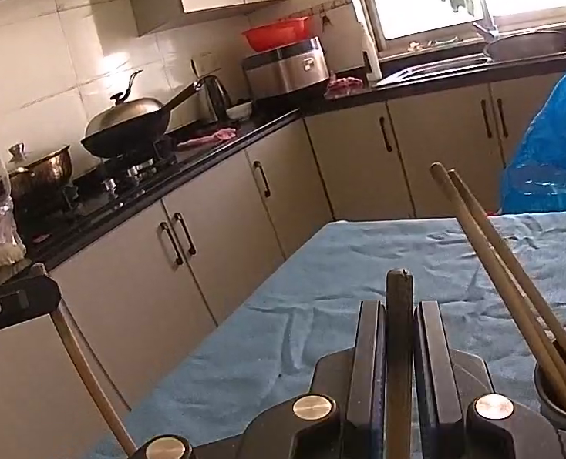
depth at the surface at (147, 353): 1.2 metres
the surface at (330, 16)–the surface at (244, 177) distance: 1.1 metres
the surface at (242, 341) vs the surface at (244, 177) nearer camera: the surface at (242, 341)
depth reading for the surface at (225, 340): 0.6 metres
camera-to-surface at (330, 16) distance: 2.1 metres
